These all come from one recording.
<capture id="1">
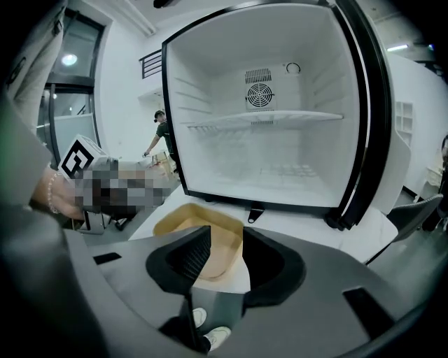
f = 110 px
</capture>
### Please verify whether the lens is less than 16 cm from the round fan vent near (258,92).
no

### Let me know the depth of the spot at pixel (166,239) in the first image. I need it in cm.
6.6

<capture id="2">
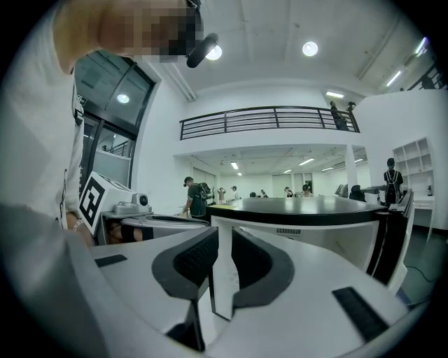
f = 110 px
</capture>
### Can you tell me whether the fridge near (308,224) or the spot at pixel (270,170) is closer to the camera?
fridge near (308,224)

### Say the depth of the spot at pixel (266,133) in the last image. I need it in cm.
258.7

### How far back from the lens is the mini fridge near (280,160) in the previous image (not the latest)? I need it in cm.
35.5

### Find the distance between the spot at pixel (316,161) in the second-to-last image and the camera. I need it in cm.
26.2

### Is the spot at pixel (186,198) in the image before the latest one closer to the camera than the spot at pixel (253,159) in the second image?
yes

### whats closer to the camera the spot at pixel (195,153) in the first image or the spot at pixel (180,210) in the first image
spot at pixel (180,210) in the first image

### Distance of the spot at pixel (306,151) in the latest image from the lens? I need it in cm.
301.7

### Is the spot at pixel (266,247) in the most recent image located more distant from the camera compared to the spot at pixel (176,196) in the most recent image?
no

